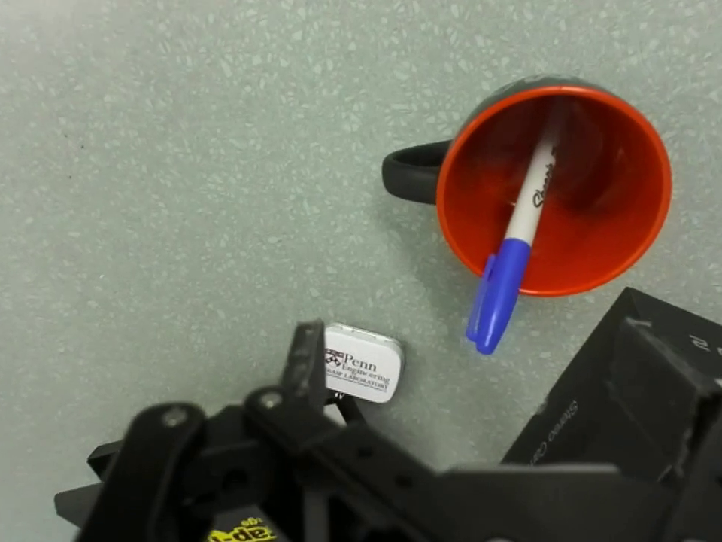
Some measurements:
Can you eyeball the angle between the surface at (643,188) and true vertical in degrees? 7
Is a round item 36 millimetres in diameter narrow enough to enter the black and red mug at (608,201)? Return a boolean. True
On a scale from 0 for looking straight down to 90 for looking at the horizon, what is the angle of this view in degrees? 30
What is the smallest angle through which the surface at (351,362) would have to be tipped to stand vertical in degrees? 89
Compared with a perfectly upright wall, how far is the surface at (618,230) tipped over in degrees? 6
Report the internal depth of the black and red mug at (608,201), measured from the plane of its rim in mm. 86
